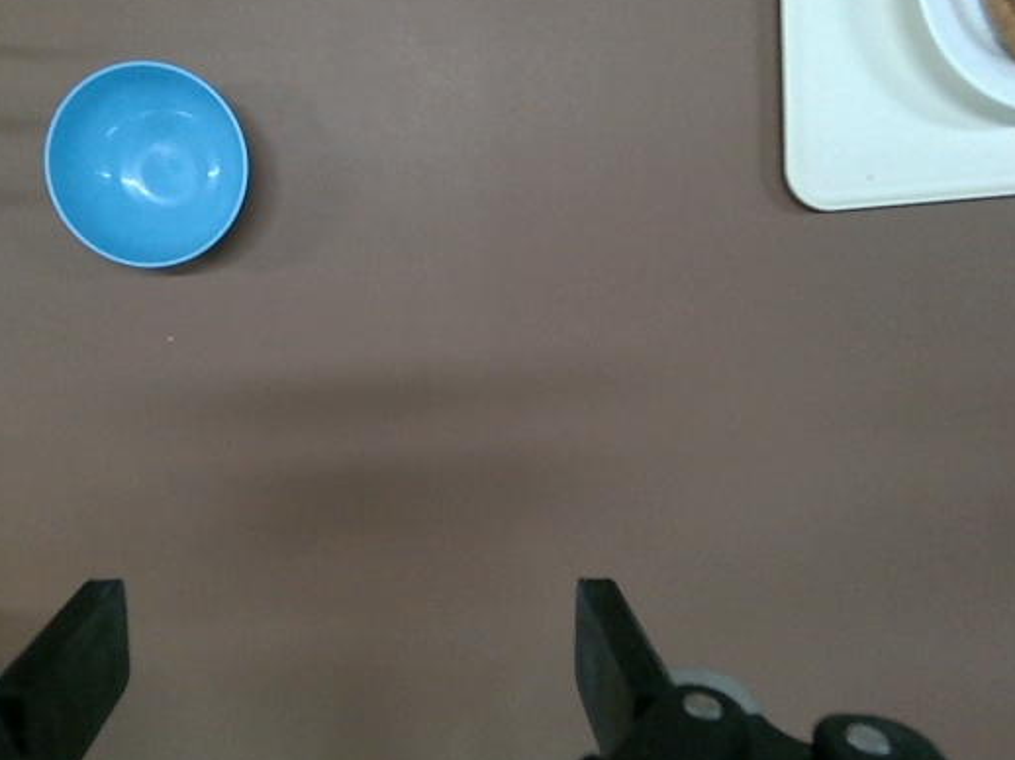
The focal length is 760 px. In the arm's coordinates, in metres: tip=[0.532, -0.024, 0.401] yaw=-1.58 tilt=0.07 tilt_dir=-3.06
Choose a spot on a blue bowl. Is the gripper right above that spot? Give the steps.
Blue bowl: pixel (145, 157)
Where the gripper would land: (384, 306)
Gap right in the image ≈ -0.166 m
Gap up in the image ≈ 0.112 m
Image right, in the arm's axes = (cos(yaw), sin(yaw)) = (cos(-1.58), sin(-1.58)) = (-0.009, -1.000)
Image up, in the arm's axes = (-sin(yaw), cos(yaw)) = (1.000, -0.009)
Move = gap right * image right + gap up * image up = -0.166 * (-0.009, -1.000) + 0.112 * (1.000, -0.009) = (0.113, 0.165) m
Target = tip + move = (0.532, -0.024) + (0.113, 0.165) = (0.645, 0.141) m
Length of the move = sqrt(0.113^2 + 0.165^2) = 0.200 m
Lined up (within 0.02 m)? 0.200 >= 0.02, so no
